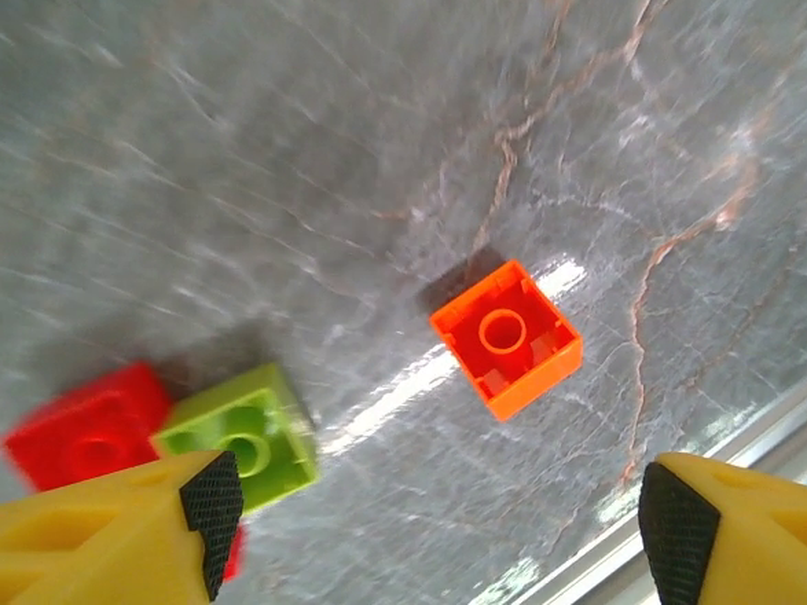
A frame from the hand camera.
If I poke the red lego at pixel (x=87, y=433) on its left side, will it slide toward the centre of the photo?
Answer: yes
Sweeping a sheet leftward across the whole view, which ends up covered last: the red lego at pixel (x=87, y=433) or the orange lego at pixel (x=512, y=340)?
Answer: the red lego
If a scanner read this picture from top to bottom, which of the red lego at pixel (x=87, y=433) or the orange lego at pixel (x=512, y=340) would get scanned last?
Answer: the red lego
